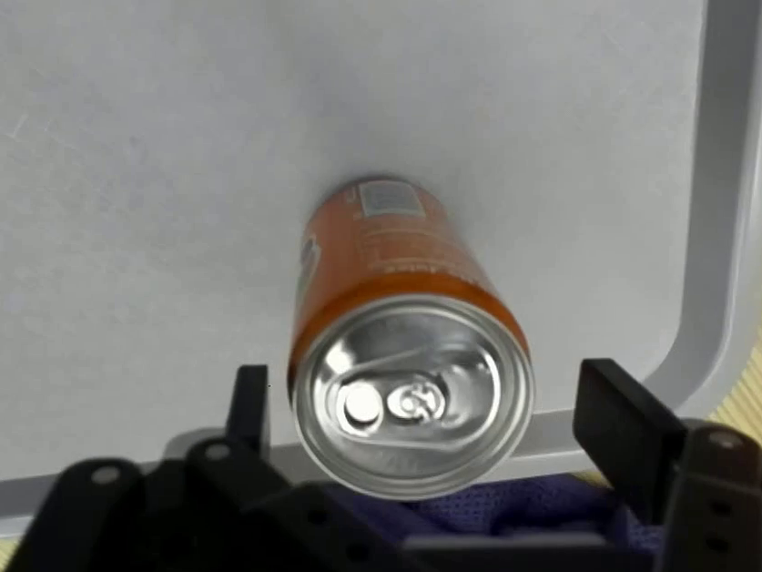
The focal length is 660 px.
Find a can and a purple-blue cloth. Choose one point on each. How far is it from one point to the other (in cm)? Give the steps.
Can: pixel (410, 370), depth ~ 14.6 cm
Purple-blue cloth: pixel (560, 504), depth ~ 28.4 cm
Difference in the image plane ~ 11.0 cm
Depth difference = 28.4 - 14.6 = 13.8 cm
Total distance = sqrt(difference in the image plane**2 + depth difference**2) = sqrt(11.0**2 + 13.8**2) = 17.6 cm
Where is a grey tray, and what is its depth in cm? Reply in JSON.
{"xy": [22, 176], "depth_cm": 23.4}
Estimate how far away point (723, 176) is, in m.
0.220
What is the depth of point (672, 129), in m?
0.222
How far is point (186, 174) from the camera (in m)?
0.232
